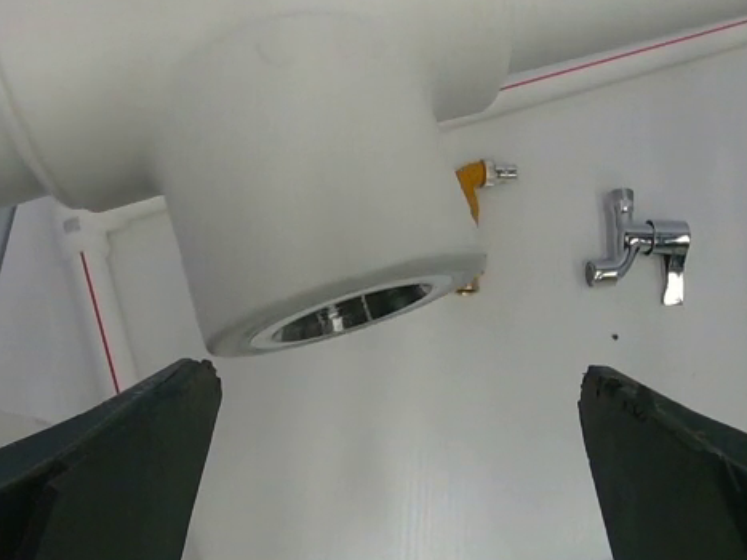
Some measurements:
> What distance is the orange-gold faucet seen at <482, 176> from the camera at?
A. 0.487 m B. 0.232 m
A. 0.487 m
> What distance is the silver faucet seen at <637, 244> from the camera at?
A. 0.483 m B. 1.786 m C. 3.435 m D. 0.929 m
A. 0.483 m
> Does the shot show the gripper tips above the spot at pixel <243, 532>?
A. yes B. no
A. yes
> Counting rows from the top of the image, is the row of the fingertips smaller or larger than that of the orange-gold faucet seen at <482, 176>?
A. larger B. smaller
A. larger
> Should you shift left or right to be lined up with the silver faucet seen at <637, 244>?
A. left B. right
B. right
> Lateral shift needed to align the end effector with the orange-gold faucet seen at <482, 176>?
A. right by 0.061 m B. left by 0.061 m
A. right by 0.061 m
